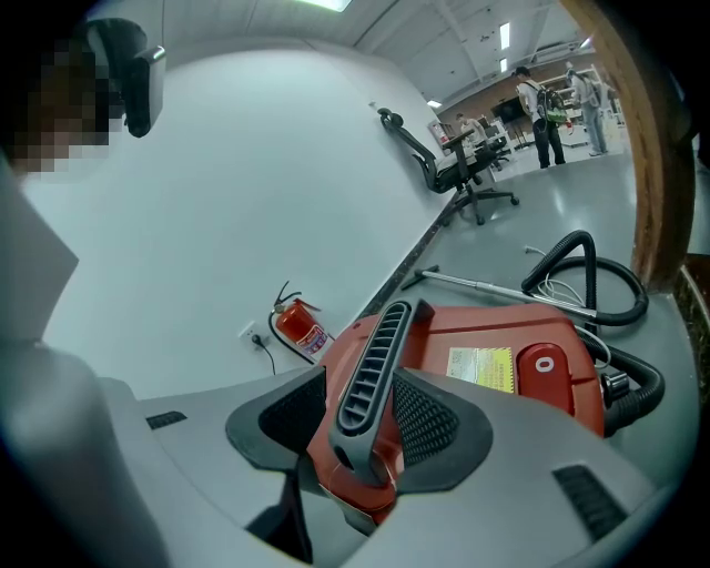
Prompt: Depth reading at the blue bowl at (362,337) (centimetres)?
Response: Not in this picture.

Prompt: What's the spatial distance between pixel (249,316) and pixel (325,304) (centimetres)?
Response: 34.4

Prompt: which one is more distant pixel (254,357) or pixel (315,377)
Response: pixel (254,357)

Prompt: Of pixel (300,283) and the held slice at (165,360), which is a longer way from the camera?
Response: Not in view.

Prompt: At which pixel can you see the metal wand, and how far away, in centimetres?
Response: (488,288), 54.4 cm

